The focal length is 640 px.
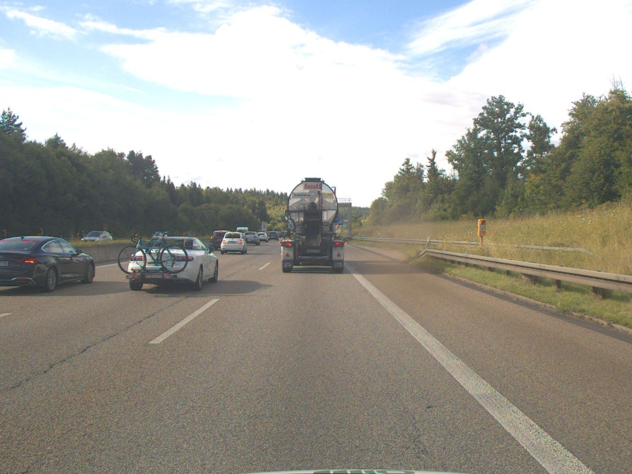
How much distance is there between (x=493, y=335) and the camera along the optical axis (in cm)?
962

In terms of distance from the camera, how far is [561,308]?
1294 centimetres

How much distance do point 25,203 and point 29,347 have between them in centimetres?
6871

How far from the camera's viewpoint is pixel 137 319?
447 inches

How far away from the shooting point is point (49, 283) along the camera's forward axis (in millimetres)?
16192

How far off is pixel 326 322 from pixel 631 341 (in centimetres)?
477

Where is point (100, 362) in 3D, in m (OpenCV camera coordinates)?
(-2.50, 1.39, 7.48)

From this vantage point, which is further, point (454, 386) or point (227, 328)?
point (227, 328)

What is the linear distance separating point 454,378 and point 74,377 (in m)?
4.03

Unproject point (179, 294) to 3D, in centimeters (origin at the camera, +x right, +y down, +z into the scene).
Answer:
(-343, 137, 1613)

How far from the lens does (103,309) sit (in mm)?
12745

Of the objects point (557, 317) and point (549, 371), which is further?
point (557, 317)

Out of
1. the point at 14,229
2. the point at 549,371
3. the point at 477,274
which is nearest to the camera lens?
the point at 549,371

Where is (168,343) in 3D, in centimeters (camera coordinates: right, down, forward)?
(-206, 141, 896)

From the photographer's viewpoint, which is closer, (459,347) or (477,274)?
(459,347)

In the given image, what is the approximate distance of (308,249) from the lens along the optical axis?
24.3 metres

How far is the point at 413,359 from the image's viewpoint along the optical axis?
7.89 m

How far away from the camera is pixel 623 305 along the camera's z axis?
11903mm

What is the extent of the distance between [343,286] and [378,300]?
411 cm

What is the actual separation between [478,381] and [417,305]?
705 centimetres

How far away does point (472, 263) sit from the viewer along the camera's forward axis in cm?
2446

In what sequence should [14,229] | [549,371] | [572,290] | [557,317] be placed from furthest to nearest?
1. [14,229]
2. [572,290]
3. [557,317]
4. [549,371]

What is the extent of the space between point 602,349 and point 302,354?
13.3 feet
